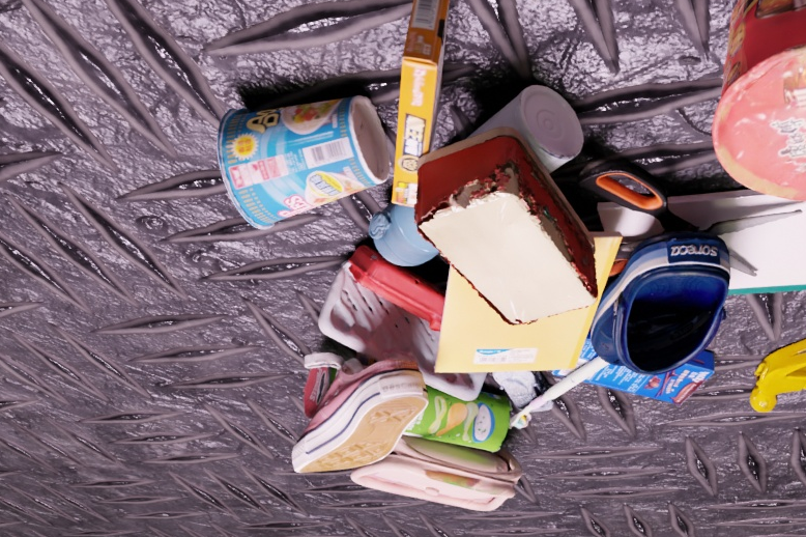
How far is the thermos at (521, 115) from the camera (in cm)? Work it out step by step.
Edge pixels: (386, 259), (570, 105)
Actual size across the line of sight ≈ 19.9 cm
Size in pixels = √((570 − 386)² + (259 − 105)²) = 240 px
Focal length ≈ 950 px
Depth = focal length × actual size / size in pixels = 950 × 19.9 / 240 = 78.8 cm
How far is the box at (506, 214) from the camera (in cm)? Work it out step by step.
Edge pixels: (447, 146), (561, 313)
Actual size across the line of sight ≈ 15.4 cm
Size in pixels = √((561 − 447)² + (313 − 146)²) = 202 px
Depth = focal length × actual size / size in pixels = 950 × 15.4 / 202 = 72.4 cm
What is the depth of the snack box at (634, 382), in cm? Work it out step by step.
Edge pixels: (579, 359), (714, 369)
Actual size across the line of sight ≈ 14.7 cm
Size in pixels = √((714 − 579)² + (369 − 359)²) = 135 px
Depth = focal length × actual size / size in pixels = 950 × 14.7 / 135 = 103.4 cm
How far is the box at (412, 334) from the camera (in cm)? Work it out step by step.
Edge pixels: (328, 292), (473, 399)
Actual size across the line of sight ≈ 18.1 cm
Size in pixels = √((473 − 328)² + (399 − 292)²) = 180 px
Depth = focal length × actual size / size in pixels = 950 × 18.1 / 180 = 95.5 cm
